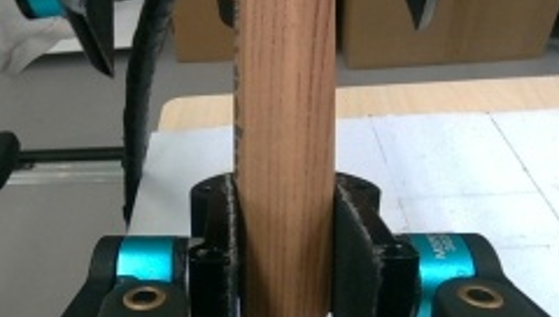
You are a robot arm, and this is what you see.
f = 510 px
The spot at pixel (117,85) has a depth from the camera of 188.3 cm.
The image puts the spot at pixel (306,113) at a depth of 8.5 cm.
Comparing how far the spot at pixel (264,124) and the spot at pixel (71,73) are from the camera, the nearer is the spot at pixel (264,124).
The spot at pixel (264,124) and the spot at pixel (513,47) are 213.9 cm apart.
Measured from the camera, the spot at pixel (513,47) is 200.3 cm away.
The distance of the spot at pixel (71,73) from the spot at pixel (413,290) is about 211.2 cm.
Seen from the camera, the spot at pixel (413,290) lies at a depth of 7.4 cm.
